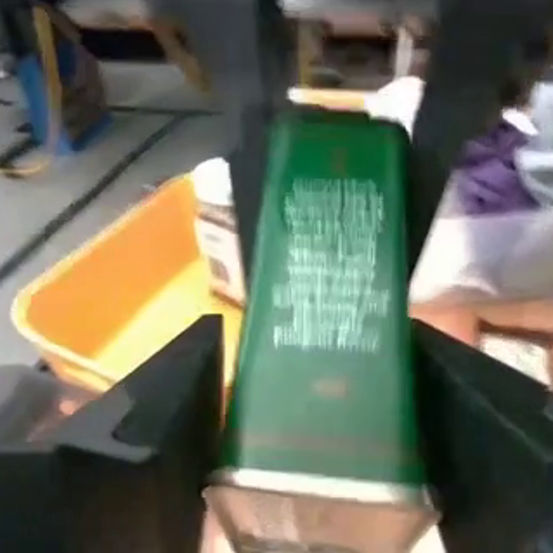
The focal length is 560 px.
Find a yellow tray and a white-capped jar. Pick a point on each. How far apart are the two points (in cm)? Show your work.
Yellow tray: pixel (122, 293), depth ≈ 42.5 cm
White-capped jar: pixel (214, 226), depth ≈ 40.6 cm
Gap in the image plane ≈ 8.7 cm
Depth gap = 42.5 − 40.6 = 1.9 cm
Straight-line distance = √(gap in the image plane² + depth gap²) = √(8.7² + 1.9²) = 8.9 cm
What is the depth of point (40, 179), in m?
2.493
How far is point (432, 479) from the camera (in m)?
0.085
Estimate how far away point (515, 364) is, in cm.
36.8
